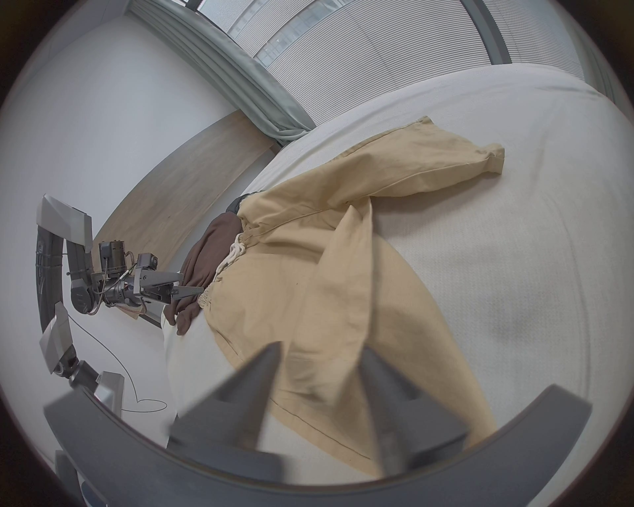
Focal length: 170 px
From the lens, point (191, 343) is about 27.0 cm away.
In camera coordinates, point (413, 158) has a depth of 12.5 cm.
The distance from the camera to point (205, 380) comes out to 18.1 cm.
Measured from the camera, point (191, 251) is 45.6 cm away.
In terms of distance to the camera, between point (339, 134) and point (431, 124) the larger belongs to point (339, 134).
